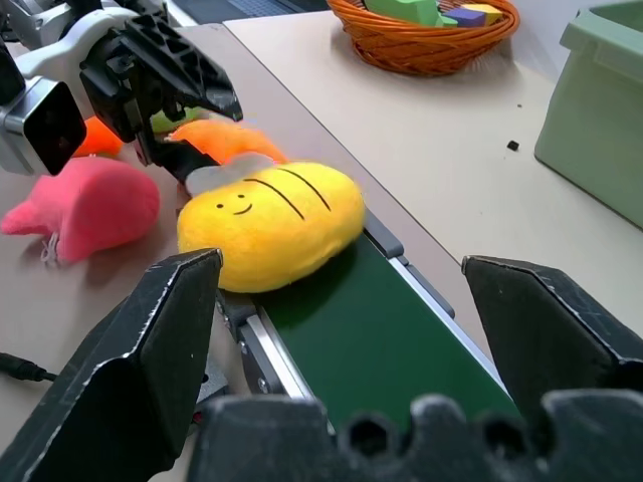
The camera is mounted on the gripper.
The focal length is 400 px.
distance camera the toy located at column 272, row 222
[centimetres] From where the picture was taken, the toy located at column 272, row 222 is about 20.3 cm away.
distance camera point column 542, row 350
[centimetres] From where the picture was taken, point column 542, row 350 is about 7.2 cm away.
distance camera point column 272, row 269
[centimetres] From where the picture was taken, point column 272, row 269 is about 20.4 cm away.
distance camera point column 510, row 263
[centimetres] From where the picture was taken, point column 510, row 263 is about 8.5 cm away.
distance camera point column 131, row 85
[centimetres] From where the picture was taken, point column 131, row 85 is about 20.4 cm away.
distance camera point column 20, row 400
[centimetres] From where the picture was taken, point column 20, row 400 is about 22.9 cm away.
